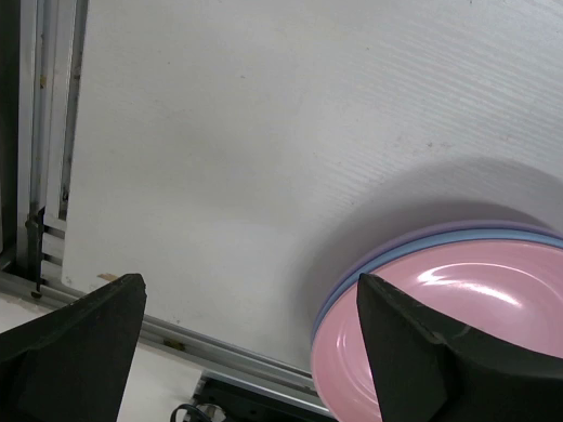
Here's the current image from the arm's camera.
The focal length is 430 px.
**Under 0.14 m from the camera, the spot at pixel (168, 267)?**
no

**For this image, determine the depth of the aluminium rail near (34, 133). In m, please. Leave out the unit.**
0.306

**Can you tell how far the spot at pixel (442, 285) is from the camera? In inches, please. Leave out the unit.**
10.7

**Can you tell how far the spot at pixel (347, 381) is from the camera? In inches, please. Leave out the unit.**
12.0

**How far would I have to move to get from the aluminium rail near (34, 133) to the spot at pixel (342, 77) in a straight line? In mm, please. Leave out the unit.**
229

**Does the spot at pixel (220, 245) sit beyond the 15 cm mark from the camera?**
yes

